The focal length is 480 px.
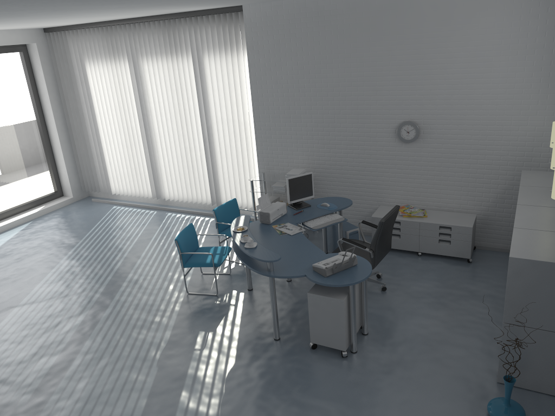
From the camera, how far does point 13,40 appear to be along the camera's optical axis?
803 centimetres

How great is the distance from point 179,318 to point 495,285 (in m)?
3.51

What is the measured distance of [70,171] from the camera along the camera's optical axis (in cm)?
929

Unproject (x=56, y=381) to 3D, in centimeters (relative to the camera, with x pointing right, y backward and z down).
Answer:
(-202, -439, 159)

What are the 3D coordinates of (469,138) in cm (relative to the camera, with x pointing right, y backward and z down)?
(232, -581, -84)

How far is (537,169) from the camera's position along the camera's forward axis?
5580mm

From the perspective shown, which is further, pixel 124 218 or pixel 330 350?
pixel 124 218

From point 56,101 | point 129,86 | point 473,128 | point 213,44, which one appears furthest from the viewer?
point 56,101

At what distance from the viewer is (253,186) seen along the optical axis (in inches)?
302

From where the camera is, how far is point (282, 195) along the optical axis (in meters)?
7.33

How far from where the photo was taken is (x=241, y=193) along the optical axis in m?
7.74

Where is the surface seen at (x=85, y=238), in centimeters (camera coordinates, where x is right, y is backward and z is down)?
(-303, -759, 48)

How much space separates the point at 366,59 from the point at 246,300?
3324 mm

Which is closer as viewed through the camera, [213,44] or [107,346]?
[107,346]

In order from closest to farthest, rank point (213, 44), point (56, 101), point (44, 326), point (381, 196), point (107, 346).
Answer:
point (107, 346) → point (44, 326) → point (381, 196) → point (213, 44) → point (56, 101)

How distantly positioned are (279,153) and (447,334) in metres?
3.59

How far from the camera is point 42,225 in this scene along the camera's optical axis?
8.32 metres

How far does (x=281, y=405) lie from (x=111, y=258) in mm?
3875

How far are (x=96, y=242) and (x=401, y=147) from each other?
473 centimetres

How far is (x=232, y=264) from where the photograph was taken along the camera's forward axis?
635 centimetres

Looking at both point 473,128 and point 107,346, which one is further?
point 473,128

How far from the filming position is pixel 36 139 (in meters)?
8.94

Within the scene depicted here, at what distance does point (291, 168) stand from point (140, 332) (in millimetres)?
3242
